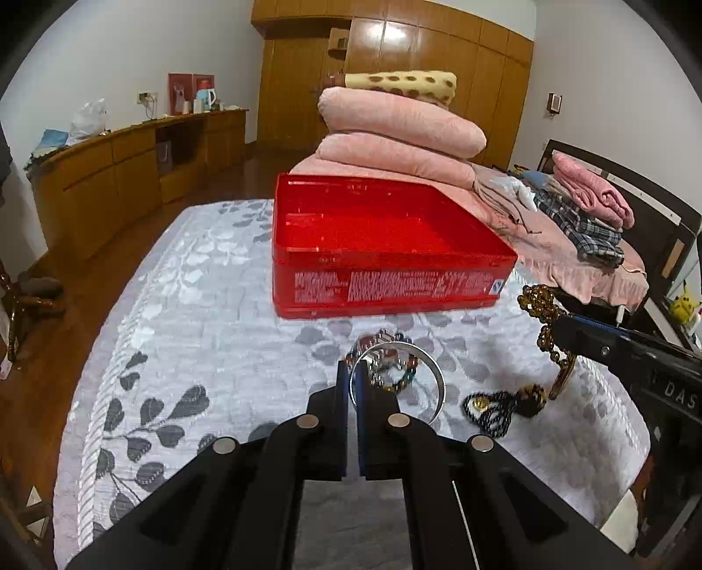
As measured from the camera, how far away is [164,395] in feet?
0.482

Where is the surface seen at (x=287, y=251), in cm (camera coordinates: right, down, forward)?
(-4.5, -3.3, 18.4)

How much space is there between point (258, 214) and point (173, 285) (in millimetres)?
195

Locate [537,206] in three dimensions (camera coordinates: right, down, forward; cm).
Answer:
(93.6, -46.4, 106.0)

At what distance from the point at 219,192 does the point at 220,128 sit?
68.0 cm

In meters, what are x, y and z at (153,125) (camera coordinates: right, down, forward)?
(-1.222, -1.074, 1.063)

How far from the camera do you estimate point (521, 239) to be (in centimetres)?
80.0

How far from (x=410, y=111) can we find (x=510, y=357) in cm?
91.2

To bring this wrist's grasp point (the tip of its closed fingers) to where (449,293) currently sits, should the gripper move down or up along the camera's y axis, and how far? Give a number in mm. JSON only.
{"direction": "up", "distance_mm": 40}

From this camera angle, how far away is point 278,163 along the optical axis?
8.590 ft

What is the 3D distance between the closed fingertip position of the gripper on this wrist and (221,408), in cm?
9.5

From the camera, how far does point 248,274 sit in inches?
10.49

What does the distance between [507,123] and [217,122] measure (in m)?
3.265

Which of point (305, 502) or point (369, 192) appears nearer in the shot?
point (305, 502)

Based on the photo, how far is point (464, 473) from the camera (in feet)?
0.198

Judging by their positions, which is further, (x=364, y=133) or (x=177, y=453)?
(x=364, y=133)

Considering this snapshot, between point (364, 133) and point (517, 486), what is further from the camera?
point (364, 133)

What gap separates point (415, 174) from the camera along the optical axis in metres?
0.926

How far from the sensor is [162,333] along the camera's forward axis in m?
0.187

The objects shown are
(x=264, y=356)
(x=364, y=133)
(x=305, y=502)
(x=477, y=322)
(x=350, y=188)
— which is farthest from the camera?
(x=364, y=133)

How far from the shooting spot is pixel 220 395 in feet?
0.522

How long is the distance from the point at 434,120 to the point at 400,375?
37.52 inches

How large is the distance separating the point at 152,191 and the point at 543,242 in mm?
2101

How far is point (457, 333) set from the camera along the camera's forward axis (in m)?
0.240

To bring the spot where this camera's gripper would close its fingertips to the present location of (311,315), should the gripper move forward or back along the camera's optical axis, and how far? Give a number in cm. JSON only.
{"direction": "forward", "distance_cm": 9.6}

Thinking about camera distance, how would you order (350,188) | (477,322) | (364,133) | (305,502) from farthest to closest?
(364,133), (350,188), (477,322), (305,502)

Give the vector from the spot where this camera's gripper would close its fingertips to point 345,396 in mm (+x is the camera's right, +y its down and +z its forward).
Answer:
(-2, 1, -35)
